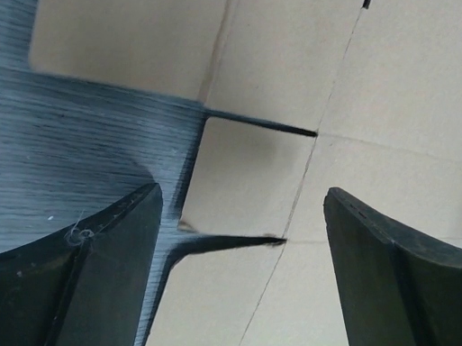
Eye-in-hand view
The gap between the jaw tips and the cardboard seen at (250, 167) is about 20 mm.
